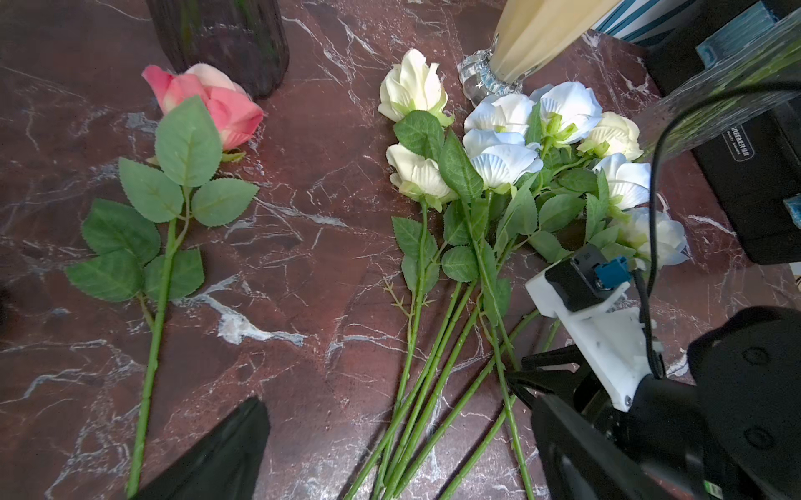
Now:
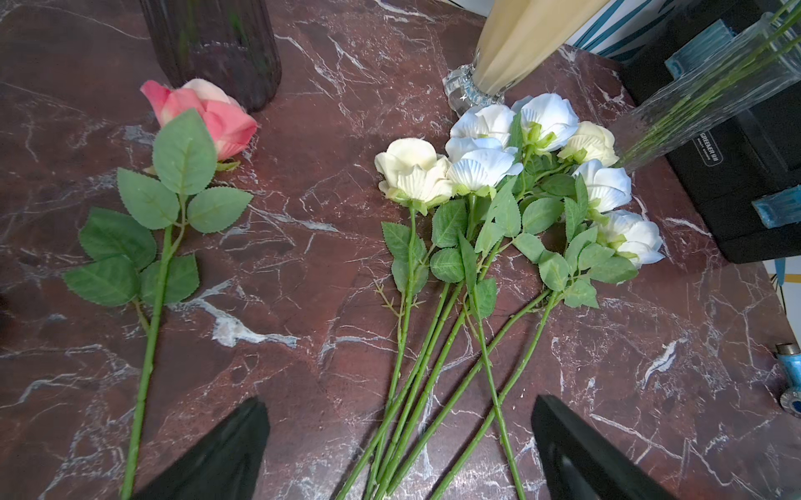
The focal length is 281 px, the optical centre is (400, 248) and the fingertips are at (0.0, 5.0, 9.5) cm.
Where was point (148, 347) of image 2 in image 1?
[152, 344]
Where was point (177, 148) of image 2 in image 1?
[181, 138]
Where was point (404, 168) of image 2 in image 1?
[418, 162]
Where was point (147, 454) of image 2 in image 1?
[153, 451]
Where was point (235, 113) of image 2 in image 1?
[240, 101]
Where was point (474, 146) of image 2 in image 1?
[497, 140]
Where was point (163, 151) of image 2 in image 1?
[166, 140]
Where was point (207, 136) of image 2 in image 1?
[212, 125]
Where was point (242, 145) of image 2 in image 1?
[248, 135]
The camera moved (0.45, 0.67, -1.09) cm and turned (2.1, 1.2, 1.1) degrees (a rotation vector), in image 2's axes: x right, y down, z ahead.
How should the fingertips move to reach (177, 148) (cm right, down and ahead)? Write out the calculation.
In image 1: (181, 138)
Lens distortion: small
With the camera's turn undone = (181, 138) rotated by (-2.1, -1.2, -1.1) degrees = (172, 152)
Parallax in x = 172 - 177 = -5 px, too small to triangulate
Estimated depth ≈ 21.8 cm
Right of the camera ≈ -17.3 cm
Down from the camera ≈ -7.3 cm
Offset = (right, down, depth) - fingertips = (-17.3, -7.3, 21.8) - (0.0, 5.0, 9.5) = (-17.3, -12.3, 12.3) cm
Between the fingers? no
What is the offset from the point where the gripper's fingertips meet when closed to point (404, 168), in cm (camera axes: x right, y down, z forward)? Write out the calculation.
In image 1: (418, 162)
Lens distortion: small
With the camera's turn undone = (418, 162) rotated by (-2.1, -1.2, -1.1) degrees = (410, 173)
Parallax in x = 410 - 404 = 6 px, too small to triangulate
Estimated depth ≈ 28.3 cm
Right of the camera ≈ 0.4 cm
Down from the camera ≈ -7.6 cm
Offset = (right, down, depth) - fingertips = (0.4, -7.6, 28.3) - (0.0, 5.0, 9.5) = (0.4, -12.6, 18.8) cm
Between the fingers? no
